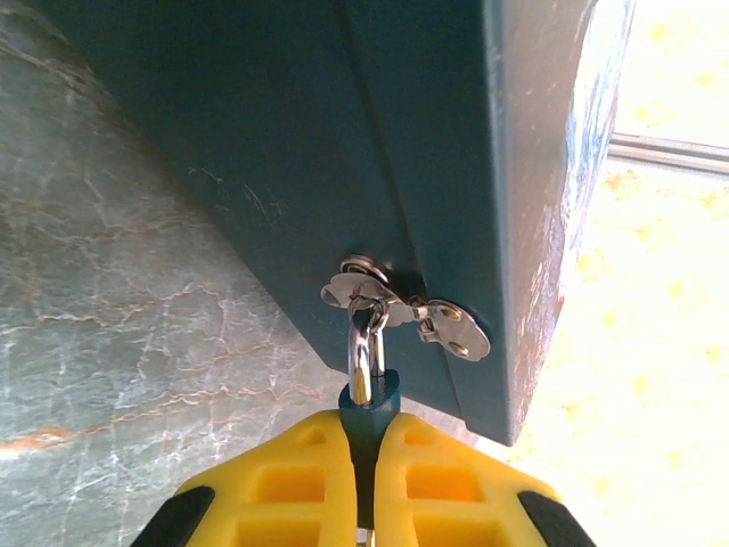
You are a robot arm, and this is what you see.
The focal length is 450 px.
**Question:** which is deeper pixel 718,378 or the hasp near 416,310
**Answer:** Pixel 718,378

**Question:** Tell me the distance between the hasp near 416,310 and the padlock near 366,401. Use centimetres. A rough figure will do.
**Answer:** Around 2 cm

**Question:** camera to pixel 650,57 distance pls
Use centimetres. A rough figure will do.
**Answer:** Around 55 cm

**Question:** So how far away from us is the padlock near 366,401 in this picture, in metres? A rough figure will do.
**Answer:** Around 0.08 m

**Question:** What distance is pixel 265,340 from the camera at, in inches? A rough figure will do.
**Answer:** Around 7 in

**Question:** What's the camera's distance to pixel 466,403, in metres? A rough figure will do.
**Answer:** Around 0.13 m

